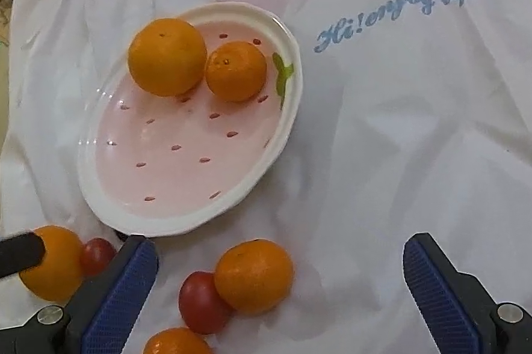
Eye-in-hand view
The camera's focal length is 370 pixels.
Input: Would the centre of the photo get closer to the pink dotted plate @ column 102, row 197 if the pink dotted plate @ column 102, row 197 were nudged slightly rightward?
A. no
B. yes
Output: B. yes
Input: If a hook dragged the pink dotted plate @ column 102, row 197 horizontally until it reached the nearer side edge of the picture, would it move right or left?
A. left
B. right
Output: A. left
